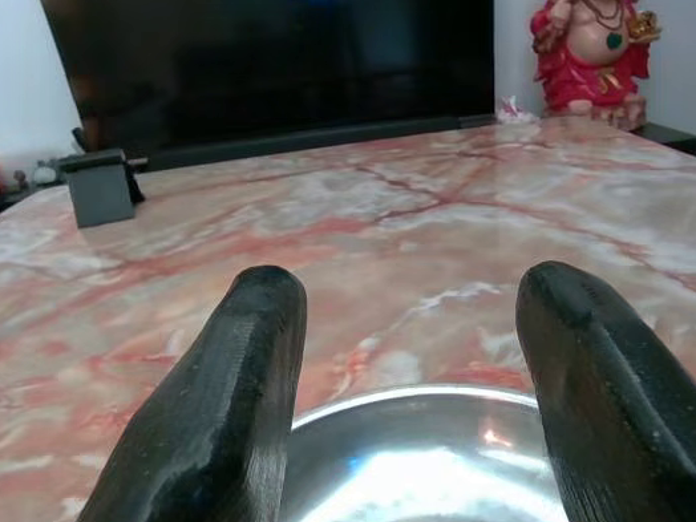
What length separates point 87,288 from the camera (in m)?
0.471

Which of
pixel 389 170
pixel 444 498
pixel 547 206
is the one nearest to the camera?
pixel 444 498

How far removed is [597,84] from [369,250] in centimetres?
115.8

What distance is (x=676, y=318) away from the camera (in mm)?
314

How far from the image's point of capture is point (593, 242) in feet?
1.384

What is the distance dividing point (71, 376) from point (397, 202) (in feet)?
1.136

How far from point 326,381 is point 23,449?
16.3 centimetres

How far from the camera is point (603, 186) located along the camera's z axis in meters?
0.534

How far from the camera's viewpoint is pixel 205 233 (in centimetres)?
56.0

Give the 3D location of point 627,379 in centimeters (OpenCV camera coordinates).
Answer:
(3.4, 1.5, 6.4)

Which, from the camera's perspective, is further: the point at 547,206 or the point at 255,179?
the point at 255,179

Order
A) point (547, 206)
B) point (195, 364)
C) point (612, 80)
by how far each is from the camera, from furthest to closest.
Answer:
point (612, 80) → point (547, 206) → point (195, 364)

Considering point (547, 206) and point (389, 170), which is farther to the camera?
point (389, 170)

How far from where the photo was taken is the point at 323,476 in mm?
219

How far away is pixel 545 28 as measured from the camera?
1.283 meters

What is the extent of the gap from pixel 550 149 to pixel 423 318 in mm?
432

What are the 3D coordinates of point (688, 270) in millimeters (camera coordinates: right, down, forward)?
(240, 6, 361)

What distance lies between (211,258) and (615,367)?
0.456 m

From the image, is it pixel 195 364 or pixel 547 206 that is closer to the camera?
pixel 195 364

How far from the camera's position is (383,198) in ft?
1.929

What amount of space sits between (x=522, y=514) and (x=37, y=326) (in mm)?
377

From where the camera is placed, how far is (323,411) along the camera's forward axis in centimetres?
22.6

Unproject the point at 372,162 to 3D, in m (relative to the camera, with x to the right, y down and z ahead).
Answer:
(0.034, -0.135, 0.731)
